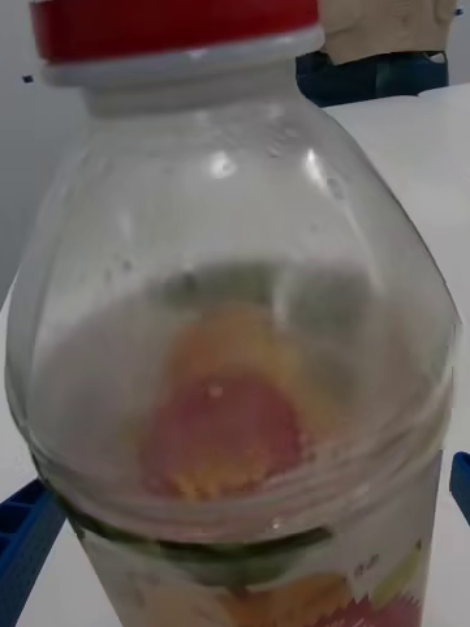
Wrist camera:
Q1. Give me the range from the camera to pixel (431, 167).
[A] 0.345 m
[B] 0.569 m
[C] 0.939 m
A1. B

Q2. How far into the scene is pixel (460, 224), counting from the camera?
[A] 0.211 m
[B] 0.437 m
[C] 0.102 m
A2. B

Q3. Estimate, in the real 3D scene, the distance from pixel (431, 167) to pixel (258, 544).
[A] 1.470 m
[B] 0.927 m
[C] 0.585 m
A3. C

